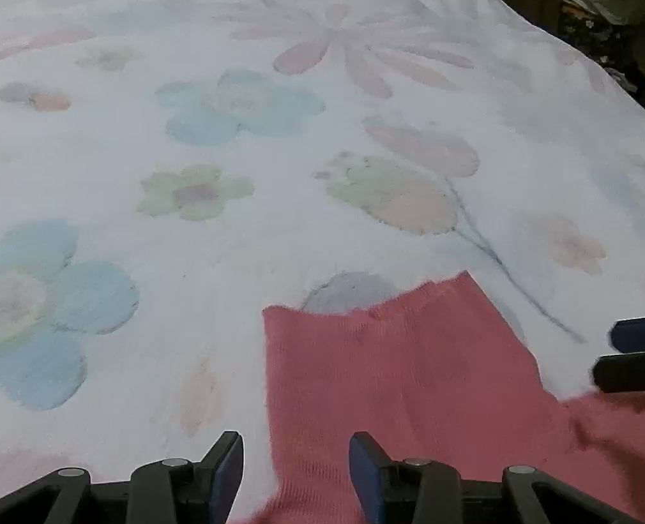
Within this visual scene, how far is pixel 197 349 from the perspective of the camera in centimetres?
23.2

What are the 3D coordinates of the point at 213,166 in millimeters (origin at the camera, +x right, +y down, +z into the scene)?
(-78, -71, 336)

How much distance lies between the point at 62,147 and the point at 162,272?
0.538 ft

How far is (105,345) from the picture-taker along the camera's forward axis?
0.223 m

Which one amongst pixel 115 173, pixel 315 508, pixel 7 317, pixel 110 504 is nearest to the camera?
pixel 110 504

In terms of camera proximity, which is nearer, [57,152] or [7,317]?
[7,317]

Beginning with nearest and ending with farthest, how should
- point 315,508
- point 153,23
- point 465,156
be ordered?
point 315,508 < point 465,156 < point 153,23

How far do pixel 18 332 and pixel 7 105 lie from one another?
27.8 centimetres

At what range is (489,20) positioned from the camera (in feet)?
2.795

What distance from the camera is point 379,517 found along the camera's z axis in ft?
0.303

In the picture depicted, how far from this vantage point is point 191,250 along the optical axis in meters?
0.276

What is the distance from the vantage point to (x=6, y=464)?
166mm

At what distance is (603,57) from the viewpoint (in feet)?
4.815

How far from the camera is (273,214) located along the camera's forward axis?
12.17 inches

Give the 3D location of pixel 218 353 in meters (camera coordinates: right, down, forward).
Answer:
(-0.052, 0.046, 0.233)

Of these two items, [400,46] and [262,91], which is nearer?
[262,91]

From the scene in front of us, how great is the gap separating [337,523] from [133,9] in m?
0.692

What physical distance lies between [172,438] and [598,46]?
1.882 meters

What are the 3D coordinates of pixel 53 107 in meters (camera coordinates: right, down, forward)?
(-0.239, -0.150, 0.369)

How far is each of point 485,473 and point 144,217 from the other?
0.816ft

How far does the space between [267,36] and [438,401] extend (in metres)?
0.490

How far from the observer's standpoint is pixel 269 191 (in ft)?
1.065

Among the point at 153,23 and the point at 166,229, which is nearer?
the point at 166,229
